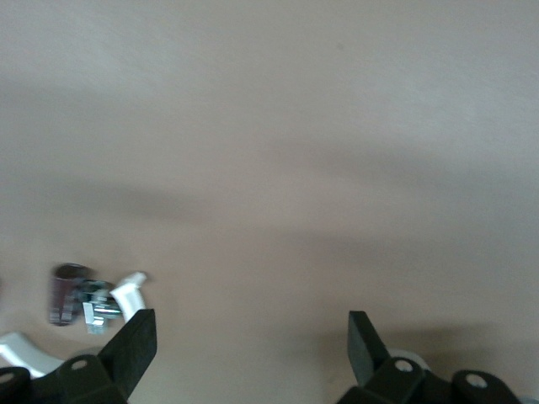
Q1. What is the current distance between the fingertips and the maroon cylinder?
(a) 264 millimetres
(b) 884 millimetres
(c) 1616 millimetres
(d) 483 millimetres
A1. a

